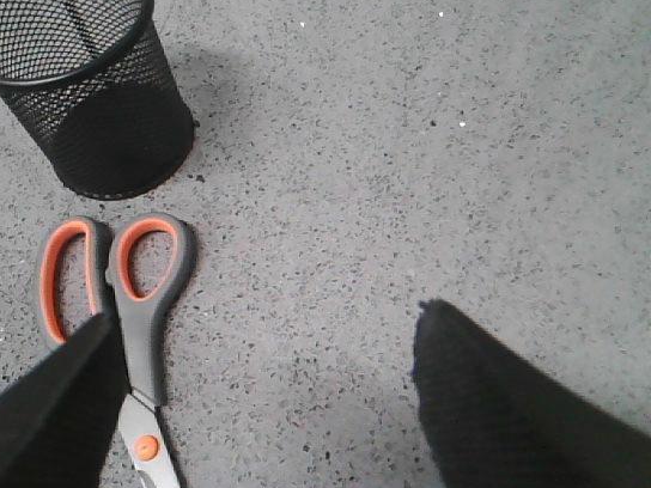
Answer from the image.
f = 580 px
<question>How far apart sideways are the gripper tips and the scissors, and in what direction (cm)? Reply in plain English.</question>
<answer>Something like 7.5 cm to the left.</answer>
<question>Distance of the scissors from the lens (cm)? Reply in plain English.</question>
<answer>The camera is 28.2 cm from the scissors.</answer>
